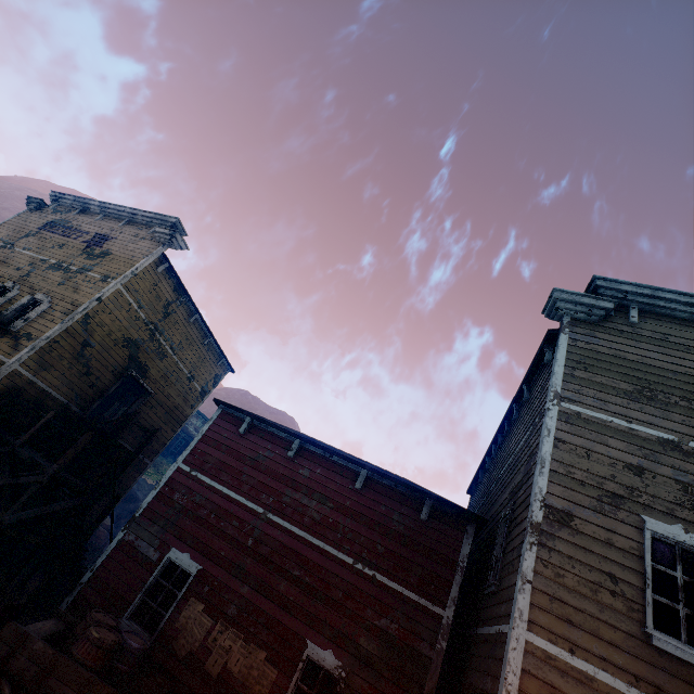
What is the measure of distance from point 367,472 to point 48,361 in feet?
36.2

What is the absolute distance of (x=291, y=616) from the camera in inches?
297

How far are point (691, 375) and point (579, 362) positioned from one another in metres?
2.04

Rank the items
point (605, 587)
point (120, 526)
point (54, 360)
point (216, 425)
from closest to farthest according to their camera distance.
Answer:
point (605, 587) < point (216, 425) < point (54, 360) < point (120, 526)

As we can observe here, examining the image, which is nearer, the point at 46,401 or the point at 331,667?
the point at 331,667

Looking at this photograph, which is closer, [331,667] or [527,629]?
[527,629]

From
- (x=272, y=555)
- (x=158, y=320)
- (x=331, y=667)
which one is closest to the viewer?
(x=331, y=667)

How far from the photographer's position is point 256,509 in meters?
9.05

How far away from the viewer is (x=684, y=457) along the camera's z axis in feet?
20.0

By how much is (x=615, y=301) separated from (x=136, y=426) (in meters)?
17.8

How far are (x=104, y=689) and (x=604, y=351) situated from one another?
1106 cm

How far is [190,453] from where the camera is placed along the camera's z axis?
10.3 m

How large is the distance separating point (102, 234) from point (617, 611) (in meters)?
19.8

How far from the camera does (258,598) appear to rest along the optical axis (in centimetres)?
782

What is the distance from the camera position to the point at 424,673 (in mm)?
6762

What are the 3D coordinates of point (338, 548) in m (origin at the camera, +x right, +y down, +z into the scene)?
(-0.19, 4.81, 8.30)

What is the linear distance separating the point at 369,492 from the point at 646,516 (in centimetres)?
558

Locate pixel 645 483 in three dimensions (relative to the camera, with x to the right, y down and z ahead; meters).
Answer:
(5.06, 2.31, 5.88)

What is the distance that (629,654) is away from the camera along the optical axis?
4.60 m

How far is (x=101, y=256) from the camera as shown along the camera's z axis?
1407 centimetres

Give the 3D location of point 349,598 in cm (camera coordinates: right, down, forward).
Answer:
(6, 554, 766)

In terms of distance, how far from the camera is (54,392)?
1192 cm

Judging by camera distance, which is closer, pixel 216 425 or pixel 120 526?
pixel 216 425
